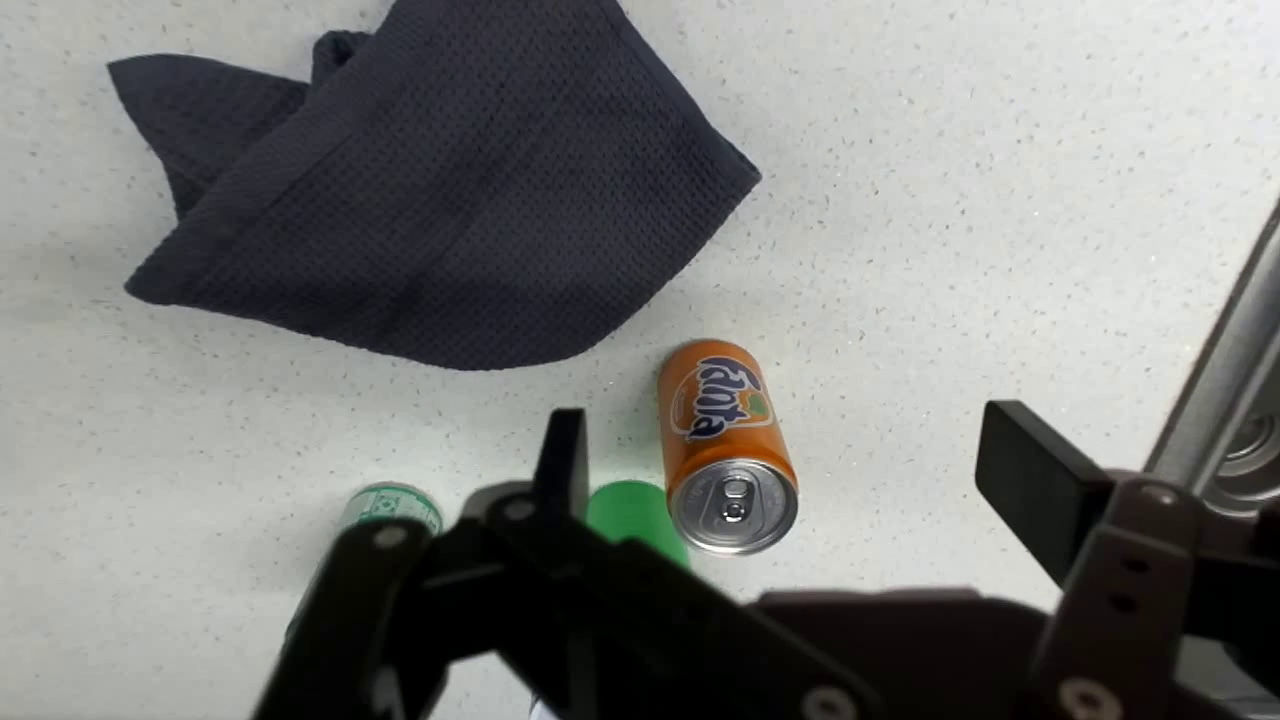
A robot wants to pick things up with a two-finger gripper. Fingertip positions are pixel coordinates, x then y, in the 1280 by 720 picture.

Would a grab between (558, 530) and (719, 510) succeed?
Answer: No

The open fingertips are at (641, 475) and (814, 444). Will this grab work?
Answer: Yes

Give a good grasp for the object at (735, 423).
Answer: [[645, 480], [813, 453]]

